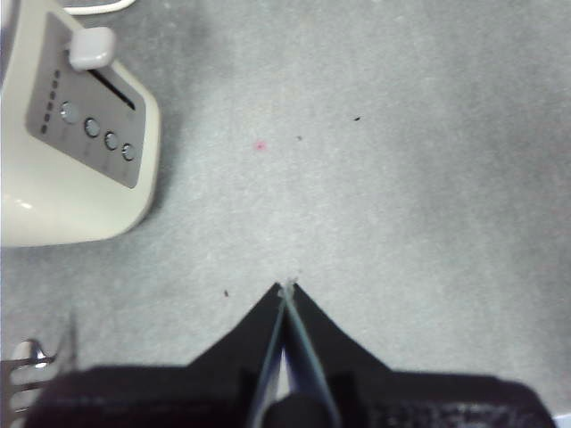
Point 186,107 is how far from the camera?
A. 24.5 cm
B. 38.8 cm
B

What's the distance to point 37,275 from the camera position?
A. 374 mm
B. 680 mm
A

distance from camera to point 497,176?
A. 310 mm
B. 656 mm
A

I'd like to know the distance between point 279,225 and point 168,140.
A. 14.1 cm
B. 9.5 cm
A

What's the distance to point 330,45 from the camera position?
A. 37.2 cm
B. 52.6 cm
A

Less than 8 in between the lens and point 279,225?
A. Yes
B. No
B

